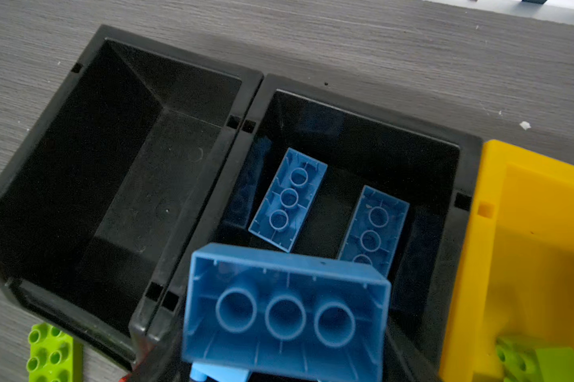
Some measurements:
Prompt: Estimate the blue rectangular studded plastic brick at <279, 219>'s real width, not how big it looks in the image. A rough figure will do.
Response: 31 mm

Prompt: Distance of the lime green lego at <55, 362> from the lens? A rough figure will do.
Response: 183 mm

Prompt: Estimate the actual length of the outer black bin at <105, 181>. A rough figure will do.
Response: 183 mm

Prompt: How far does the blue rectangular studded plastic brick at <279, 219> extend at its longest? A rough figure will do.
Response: 63 mm

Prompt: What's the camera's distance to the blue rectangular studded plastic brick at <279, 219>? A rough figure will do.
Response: 185 mm

